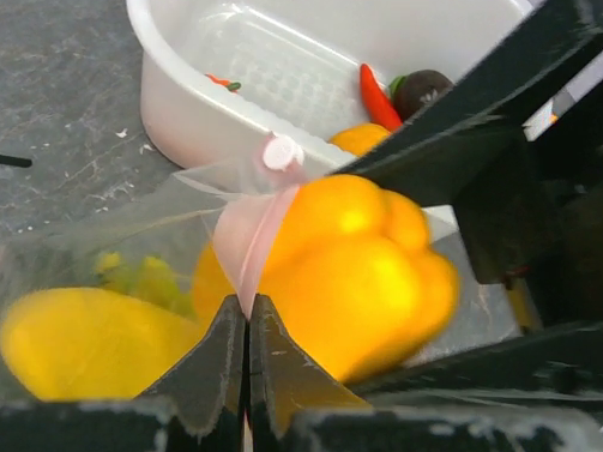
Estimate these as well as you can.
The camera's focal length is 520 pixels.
Which is nearest the camera out of the point at (x=361, y=391) and the point at (x=277, y=387)? Answer in a sentence.
The point at (x=361, y=391) and the point at (x=277, y=387) differ in depth, and the closer of them is the point at (x=277, y=387).
Depth of the point at (x=412, y=253) from the viewer? Answer in a sentence.
The photo places the point at (x=412, y=253) at a depth of 0.166 m.
For the log: distance between the point at (x=412, y=253) and the point at (x=283, y=106)? Answer in a sentence.
Taking depth into account, the point at (x=412, y=253) and the point at (x=283, y=106) are 0.392 m apart.
